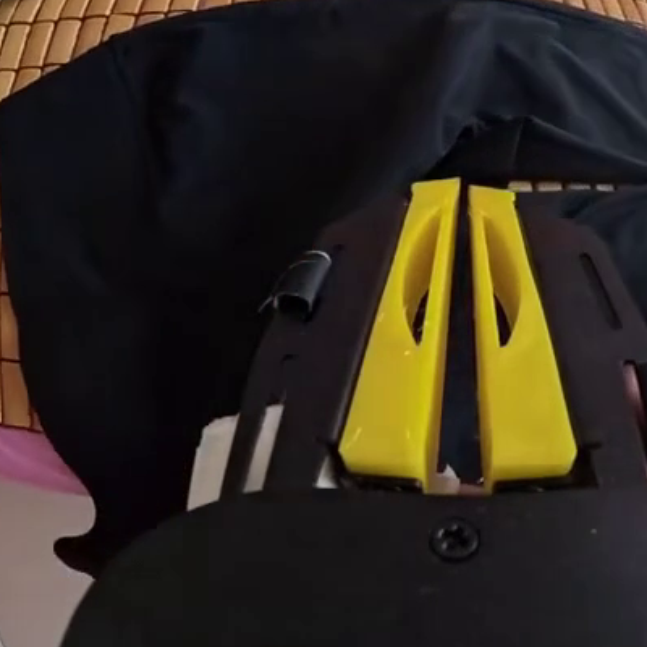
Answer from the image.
The scene depth at the spot at pixel (148,374) is 0.27 meters.
The spot at pixel (544,133) is at a depth of 0.27 meters.
The spot at pixel (193,225) and the spot at pixel (545,414) differ in depth, and the closer of them is the spot at pixel (545,414).
The scene depth at the spot at pixel (165,279) is 0.27 meters.
The distance from the camera to the spot at pixel (139,390) is 0.27 meters.
The distance separating the spot at pixel (545,414) and the spot at pixel (283,101) is roughly 0.26 meters.
